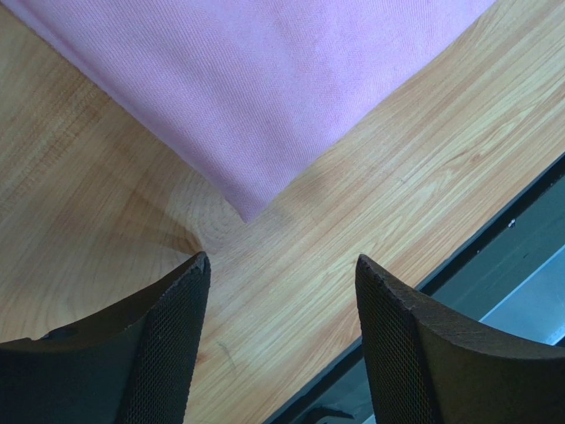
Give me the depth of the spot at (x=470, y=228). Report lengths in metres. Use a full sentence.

The spot at (x=470, y=228) appears at a camera distance of 0.255 metres.

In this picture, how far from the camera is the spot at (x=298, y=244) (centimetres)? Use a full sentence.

The camera sees the spot at (x=298, y=244) at a depth of 17.8 centimetres.

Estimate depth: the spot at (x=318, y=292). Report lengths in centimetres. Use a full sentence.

The spot at (x=318, y=292) lies at roughly 21.0 centimetres from the camera.

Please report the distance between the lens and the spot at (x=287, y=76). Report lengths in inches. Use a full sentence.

Measured from the camera, the spot at (x=287, y=76) is 4.2 inches away.

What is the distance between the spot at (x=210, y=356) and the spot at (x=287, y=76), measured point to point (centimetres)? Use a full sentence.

The direct distance between the spot at (x=210, y=356) and the spot at (x=287, y=76) works out to 15.0 centimetres.

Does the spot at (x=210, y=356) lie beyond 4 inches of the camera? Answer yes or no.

Yes.

